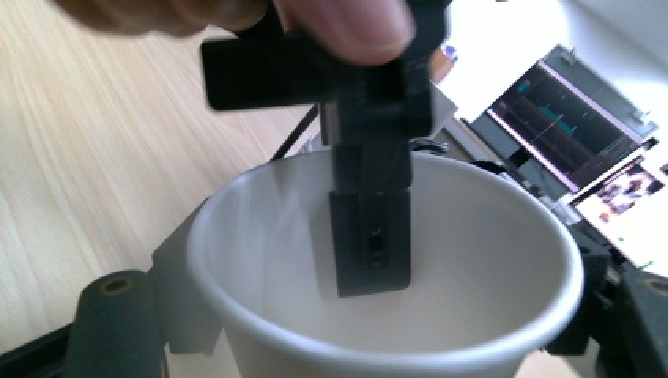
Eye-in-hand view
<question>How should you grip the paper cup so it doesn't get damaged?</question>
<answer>Gently, without crushing it.</answer>
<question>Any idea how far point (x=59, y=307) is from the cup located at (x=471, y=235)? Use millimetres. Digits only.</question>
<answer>157</answer>
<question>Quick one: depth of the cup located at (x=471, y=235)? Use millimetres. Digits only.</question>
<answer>93</answer>
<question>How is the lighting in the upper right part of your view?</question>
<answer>Very bright and washed out.</answer>
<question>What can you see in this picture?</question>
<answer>A white cup sits between dark gripper fingers while a person's hand holds a black object partly inside it, with a wooden surface and computer screens in the background.</answer>
